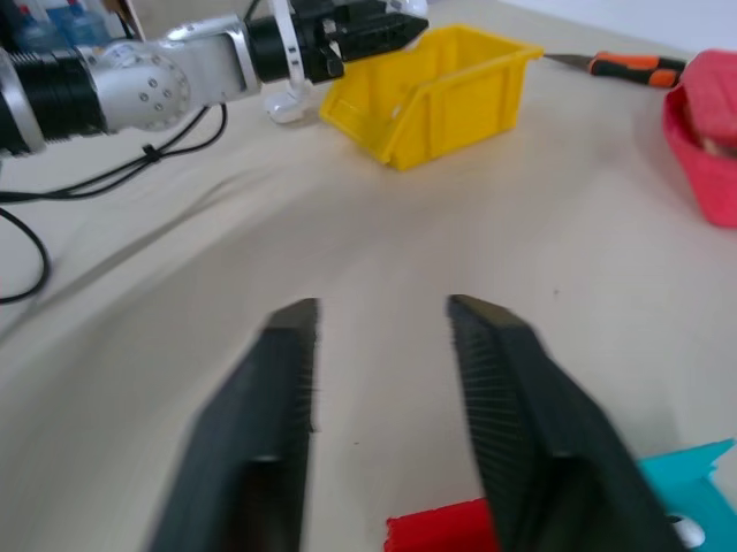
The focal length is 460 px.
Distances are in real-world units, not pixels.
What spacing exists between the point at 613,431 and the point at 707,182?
349 mm

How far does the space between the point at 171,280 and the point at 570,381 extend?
326 millimetres

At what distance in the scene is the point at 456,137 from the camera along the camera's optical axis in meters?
0.430

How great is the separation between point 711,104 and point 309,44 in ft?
1.060

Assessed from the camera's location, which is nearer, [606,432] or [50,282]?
[606,432]

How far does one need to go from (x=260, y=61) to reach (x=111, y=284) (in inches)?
8.07

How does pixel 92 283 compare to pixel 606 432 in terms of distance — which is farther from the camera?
pixel 92 283

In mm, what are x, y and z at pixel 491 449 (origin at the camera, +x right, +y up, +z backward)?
(21, -29, -74)

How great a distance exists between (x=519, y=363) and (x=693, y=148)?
0.368 m

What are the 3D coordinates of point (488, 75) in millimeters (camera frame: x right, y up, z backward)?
(116, 181, -407)

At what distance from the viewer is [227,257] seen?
355mm

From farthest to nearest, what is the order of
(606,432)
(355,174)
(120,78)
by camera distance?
(355,174)
(120,78)
(606,432)

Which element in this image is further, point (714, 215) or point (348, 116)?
point (348, 116)

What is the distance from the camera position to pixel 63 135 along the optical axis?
299 millimetres

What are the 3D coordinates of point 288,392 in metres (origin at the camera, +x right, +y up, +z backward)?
(-0.010, -0.017, -0.066)

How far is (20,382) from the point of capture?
0.281 meters

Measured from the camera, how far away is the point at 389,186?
406 mm

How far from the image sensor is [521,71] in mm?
424

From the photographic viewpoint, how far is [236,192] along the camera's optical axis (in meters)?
0.419

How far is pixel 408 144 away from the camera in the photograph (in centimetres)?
40.5

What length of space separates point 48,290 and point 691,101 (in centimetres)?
53.1

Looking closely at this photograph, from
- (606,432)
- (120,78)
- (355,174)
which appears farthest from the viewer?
(355,174)

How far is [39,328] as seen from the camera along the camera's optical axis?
0.316 meters
